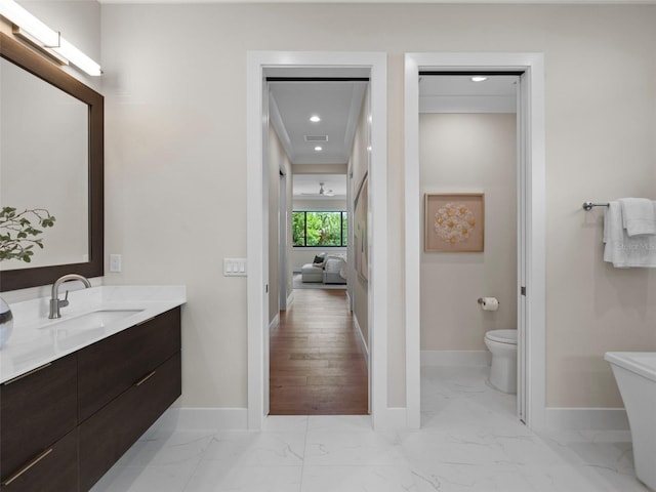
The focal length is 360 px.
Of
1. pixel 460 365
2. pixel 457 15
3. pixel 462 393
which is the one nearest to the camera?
pixel 457 15

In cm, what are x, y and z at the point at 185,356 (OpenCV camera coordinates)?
(-89, 69, 227)

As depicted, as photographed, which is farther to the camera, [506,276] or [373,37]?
[506,276]

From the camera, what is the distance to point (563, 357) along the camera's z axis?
2258mm

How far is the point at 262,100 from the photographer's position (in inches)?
91.5

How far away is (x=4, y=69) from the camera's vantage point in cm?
157

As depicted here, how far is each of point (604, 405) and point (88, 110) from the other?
357cm

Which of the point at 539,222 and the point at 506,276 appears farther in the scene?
the point at 506,276

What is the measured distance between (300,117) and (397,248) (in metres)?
2.96

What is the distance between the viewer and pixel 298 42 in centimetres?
222

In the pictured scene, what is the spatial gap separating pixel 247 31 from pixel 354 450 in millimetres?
2539

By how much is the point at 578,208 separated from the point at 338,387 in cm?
210

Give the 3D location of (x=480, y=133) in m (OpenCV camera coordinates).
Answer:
(1.43, -1.06, 3.43)

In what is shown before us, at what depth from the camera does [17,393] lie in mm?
1085

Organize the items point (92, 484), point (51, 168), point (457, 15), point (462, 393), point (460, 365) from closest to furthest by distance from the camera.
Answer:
point (92, 484) → point (51, 168) → point (457, 15) → point (462, 393) → point (460, 365)

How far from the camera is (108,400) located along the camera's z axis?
1.53 m

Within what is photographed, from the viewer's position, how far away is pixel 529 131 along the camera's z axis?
88.4 inches

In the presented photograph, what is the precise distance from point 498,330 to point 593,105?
72.5 inches

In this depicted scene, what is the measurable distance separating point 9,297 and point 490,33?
9.50 ft

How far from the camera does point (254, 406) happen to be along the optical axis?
88.6 inches

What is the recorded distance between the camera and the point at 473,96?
325 cm

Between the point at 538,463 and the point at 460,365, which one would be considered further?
the point at 460,365

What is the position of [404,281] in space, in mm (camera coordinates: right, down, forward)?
(471, 218, 2246)
